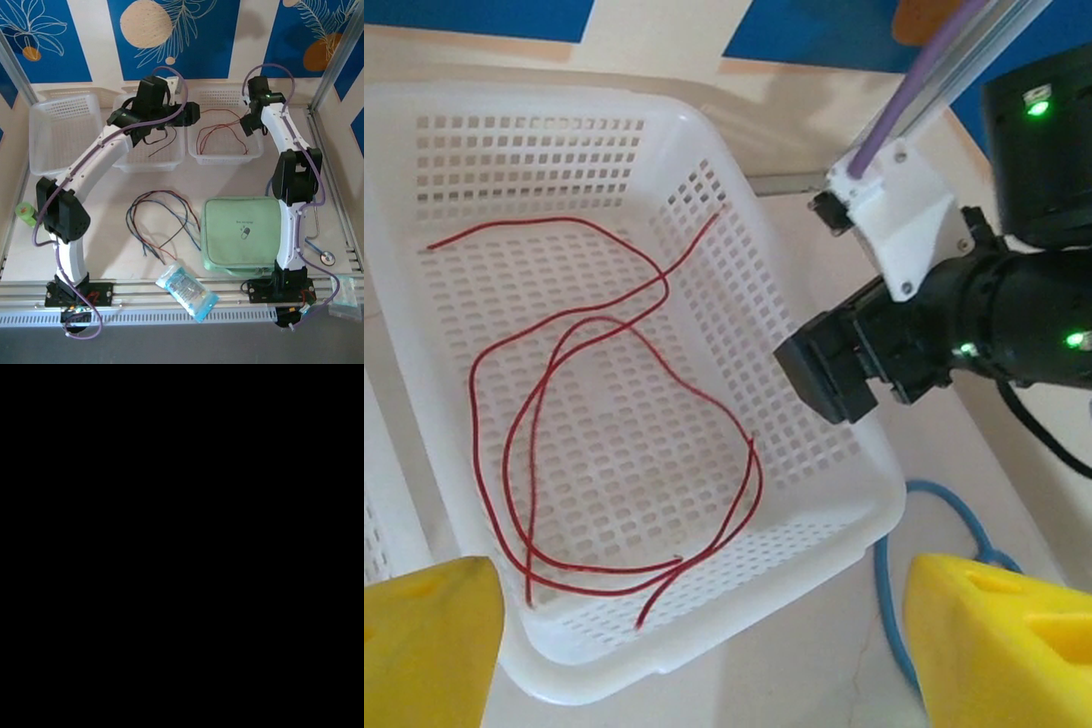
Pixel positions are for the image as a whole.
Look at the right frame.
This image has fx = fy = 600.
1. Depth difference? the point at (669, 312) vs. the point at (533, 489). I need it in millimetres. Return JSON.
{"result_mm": 114}
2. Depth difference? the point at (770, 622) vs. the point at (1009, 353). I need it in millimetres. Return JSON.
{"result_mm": 157}
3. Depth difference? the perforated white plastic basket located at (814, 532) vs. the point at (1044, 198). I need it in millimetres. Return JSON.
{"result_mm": 151}
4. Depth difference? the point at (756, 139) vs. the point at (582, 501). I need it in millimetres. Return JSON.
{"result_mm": 222}
